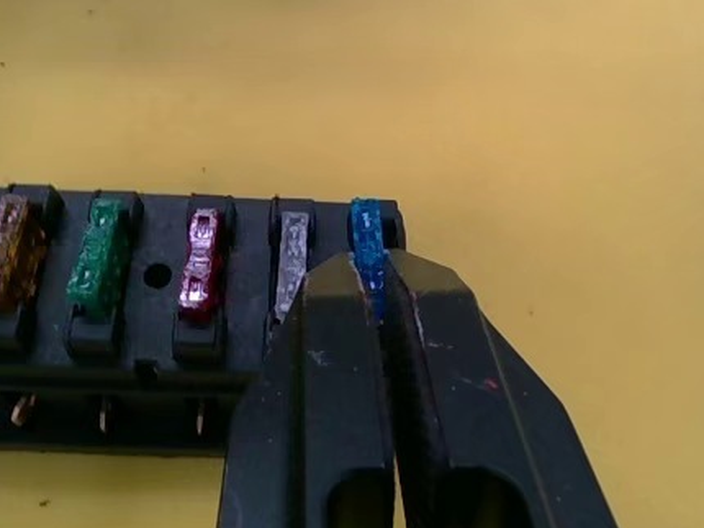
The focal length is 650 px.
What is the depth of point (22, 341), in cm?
10.8
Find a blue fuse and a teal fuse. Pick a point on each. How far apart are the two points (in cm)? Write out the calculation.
Blue fuse: at (367, 227), depth: about 11.4 cm
Teal fuse: at (94, 286), depth: about 10.6 cm
Difference across the image: about 4.7 cm
Depth difference = 11.4 - 10.6 = 0.8 cm
Distance = sqrt(difference across the image^2 + depth difference^2) = sqrt(4.7^2 + 0.8^2) = 4.8 cm
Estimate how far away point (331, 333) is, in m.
0.072
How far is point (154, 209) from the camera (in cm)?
12.6
